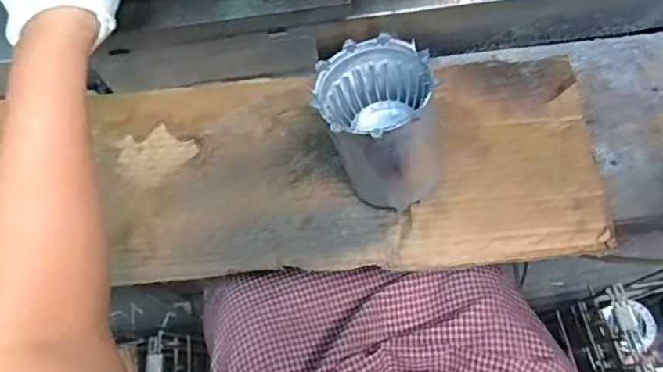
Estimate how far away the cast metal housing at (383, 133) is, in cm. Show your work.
Edges: (382, 33), (382, 208)
Actual size ≈ 15.2 cm
Size in the image = 208 − 33 = 175 px
Focal length ≈ 530 px
Distance from the camera = focal length × actual size / size in the image = 530 × 15.2 / 175 = 46.0 cm
